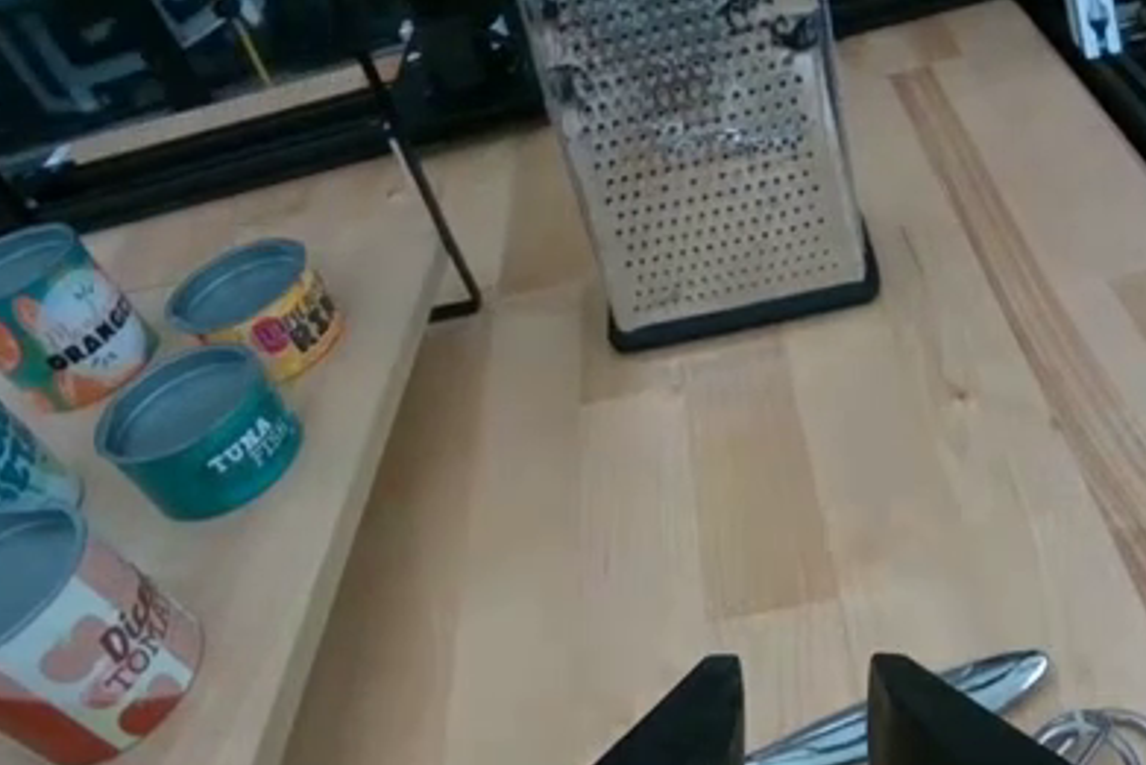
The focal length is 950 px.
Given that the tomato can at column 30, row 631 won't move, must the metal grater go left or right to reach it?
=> Left
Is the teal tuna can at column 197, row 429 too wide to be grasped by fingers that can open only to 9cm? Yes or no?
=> No
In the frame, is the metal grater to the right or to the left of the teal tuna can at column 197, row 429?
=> Right
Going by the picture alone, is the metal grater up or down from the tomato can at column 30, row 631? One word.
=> Up
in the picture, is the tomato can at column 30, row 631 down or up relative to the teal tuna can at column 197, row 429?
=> Down
